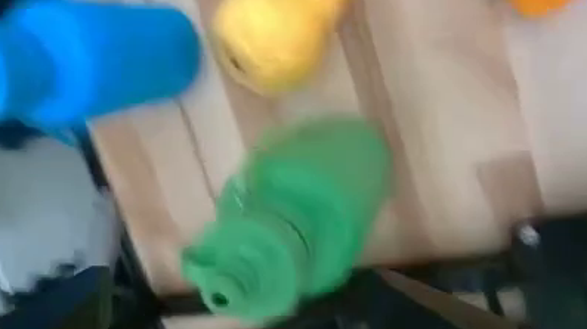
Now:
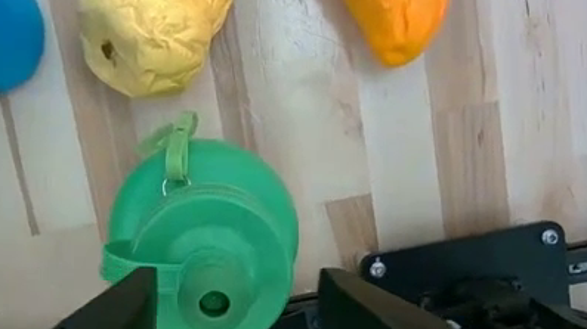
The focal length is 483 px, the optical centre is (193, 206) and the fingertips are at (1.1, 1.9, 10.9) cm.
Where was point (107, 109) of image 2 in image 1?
[255, 98]
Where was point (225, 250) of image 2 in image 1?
[247, 261]
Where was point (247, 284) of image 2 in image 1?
[258, 284]
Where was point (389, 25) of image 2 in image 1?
out of view
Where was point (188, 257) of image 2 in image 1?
[222, 263]
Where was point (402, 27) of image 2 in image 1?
out of view
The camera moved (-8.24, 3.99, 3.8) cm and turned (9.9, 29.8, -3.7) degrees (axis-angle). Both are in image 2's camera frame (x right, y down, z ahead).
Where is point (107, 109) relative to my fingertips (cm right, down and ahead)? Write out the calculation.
In image 1: (255, 98)
Lens distortion: small
Corrected for the turn = (255, 98) rotated by (-9.9, -29.8, 3.7) degrees = (-1, 176)
Disparity in x = -1 - 107 = -108 px
Pixels from centre = -1 - 193 = -194 px
Depth = (focal length * move right - pixels from centre * move ahead) / disparity = (483 * (-8.24) - (-194) * 3.8) / (-108) = (-3979.92 - (-737.2)) / (-108) = -3242.72 / (-108) = 30.0 cm
Right of the camera = (x - centre x) * depth / focal length = (107 - 193) * 30.0 / 483 = -5.3 cm
Down from the camera = (y - centre y) * depth / focal length = (109 - 206) * 30.0 / 483 = -6.0 cm
From the fingertips = (right, down, depth) - fingertips = (-5.3, -6.0, 30.0) - (1.1, 1.9, 10.9) = (-6.4, -7.9, 19.1) cm
Between the fingers? no
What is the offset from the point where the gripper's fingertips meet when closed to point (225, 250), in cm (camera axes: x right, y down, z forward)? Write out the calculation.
In image 1: (247, 261)
Lens distortion: small
Corrected for the turn = (247, 261) rotated by (-9.9, -29.8, 3.7) degrees = (-27, 354)
Disparity in x = -27 - 225 = -252 px
Pixels from centre = -27 - 193 = -220 px
Depth = (focal length * move right - pixels from centre * move ahead) / disparity = (483 * (-8.24) - (-220) * 3.8) / (-252) = (-3979.92 - (-836)) / (-252) = -3143.92 / (-252) = 12.5 cm
Right of the camera = (x - centre x) * depth / focal length = (225 - 193) * 12.5 / 483 = 0.8 cm
Down from the camera = (y - centre y) * depth / focal length = (250 - 206) * 12.5 / 483 = 1.1 cm
From the fingertips = (right, down, depth) - fingertips = (0.8, 1.1, 12.5) - (1.1, 1.9, 10.9) = (-0.3, -0.8, 1.6) cm
Between the fingers? no
